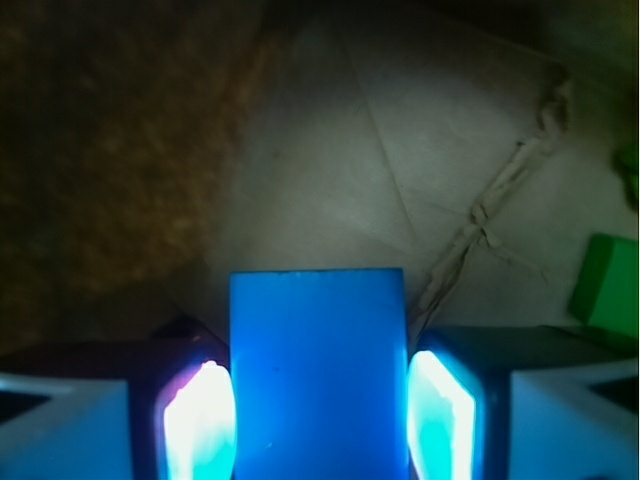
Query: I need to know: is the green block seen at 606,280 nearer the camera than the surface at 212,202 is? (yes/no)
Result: Yes
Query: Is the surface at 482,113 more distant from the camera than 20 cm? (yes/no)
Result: No
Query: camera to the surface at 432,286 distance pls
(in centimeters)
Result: About 12.4 cm
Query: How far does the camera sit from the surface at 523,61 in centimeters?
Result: About 10.8 cm
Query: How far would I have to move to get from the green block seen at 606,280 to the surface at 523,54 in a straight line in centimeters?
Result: About 8.2 cm
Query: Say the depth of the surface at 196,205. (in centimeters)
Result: About 14.3 cm
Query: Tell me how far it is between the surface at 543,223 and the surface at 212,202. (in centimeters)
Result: About 13.0 cm
